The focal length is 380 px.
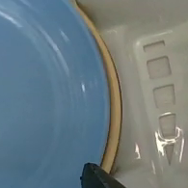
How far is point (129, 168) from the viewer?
0.279 metres

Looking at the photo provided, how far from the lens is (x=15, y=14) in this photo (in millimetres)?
243

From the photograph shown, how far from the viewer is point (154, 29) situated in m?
0.285

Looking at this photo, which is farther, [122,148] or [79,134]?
[122,148]

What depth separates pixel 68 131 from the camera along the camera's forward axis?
0.227m

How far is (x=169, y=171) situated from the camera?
0.278m

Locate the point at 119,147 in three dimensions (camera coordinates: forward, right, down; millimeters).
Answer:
(278, 18, 39)

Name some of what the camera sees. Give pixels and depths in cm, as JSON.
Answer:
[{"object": "orange-yellow plate", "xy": [112, 124], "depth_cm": 22.3}]

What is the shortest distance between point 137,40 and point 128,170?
0.094m

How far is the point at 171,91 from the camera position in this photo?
28.2 cm

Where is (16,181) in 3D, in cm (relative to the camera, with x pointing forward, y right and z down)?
(22.8, -4.8, 5.5)

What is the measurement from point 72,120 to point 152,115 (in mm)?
74

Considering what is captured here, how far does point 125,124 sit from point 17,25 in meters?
0.101

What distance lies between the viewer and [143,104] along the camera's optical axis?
27.8 centimetres

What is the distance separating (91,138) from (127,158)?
2.67 inches

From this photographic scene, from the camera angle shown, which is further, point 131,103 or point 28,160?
point 131,103

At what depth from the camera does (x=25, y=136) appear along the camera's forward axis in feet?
0.769

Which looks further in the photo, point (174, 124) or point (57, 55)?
point (174, 124)
